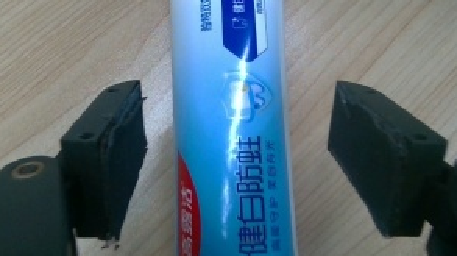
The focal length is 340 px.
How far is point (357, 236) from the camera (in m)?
0.127
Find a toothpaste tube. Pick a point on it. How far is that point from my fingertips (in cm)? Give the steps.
Where the fingertips would meet: pixel (231, 96), depth ≈ 10.8 cm
Toothpaste tube: pixel (236, 252), depth ≈ 9.2 cm
Ahead = object depth - fingertip depth = 9.2 - 10.8 = -1.6 cm
Right of the fingertips ≈ 0.1 cm
Down from the fingertips ≈ 4.3 cm
Straight-line distance = √(ahead² + right² + down²) = √((-1.6)² + 0.1² + 4.3²) = 4.6 cm
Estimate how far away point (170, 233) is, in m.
0.127
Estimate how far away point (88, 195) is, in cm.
7.5
